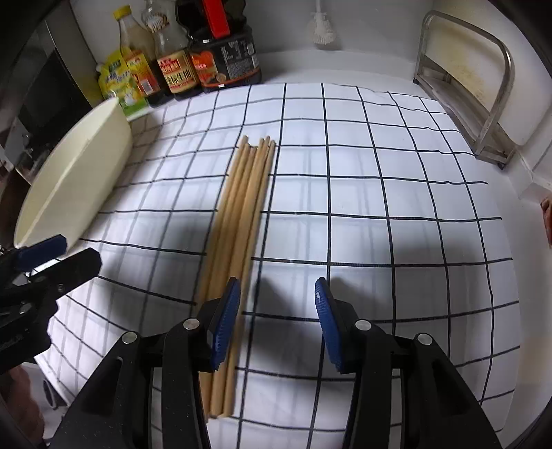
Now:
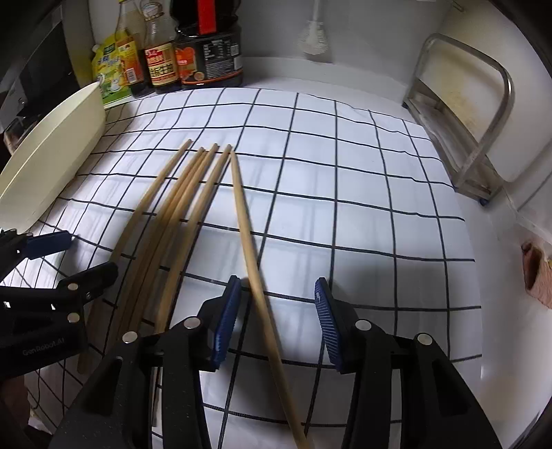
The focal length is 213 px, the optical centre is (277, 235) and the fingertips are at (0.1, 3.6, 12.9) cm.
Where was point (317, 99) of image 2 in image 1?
[341, 87]
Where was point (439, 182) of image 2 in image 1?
[462, 151]
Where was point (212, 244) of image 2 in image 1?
[284, 229]
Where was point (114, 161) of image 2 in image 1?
[154, 169]
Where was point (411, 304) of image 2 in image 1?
[457, 261]
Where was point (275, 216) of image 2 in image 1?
[333, 197]
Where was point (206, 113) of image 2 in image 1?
[239, 111]
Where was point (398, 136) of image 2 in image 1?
[419, 113]
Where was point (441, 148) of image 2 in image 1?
[457, 120]
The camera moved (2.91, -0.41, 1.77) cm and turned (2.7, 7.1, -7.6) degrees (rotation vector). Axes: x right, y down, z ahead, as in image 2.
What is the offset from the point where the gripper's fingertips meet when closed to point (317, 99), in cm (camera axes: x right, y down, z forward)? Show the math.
Same point in image 1: (341, 87)
Lens distortion: too large to triangulate
Estimated depth ~ 21.4 cm
Right of the camera ~ 4.8 cm
Down from the camera ~ -16.3 cm
Offset = (right, down, depth) - fingertips = (4.8, -16.3, 21.4) - (0.1, 3.6, 12.9) = (4.7, -19.9, 8.5) cm
Between the fingers? no
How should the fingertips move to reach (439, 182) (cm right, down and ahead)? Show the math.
Same point in image 1: (462, 151)
Lens distortion: too large to triangulate
Estimated depth ~ 15.8 cm
Right of the camera ~ 15.9 cm
Down from the camera ~ -5.2 cm
Offset = (right, down, depth) - fingertips = (15.9, -5.2, 15.8) - (0.1, 3.6, 12.9) = (15.8, -8.8, 2.9) cm
Between the fingers? no
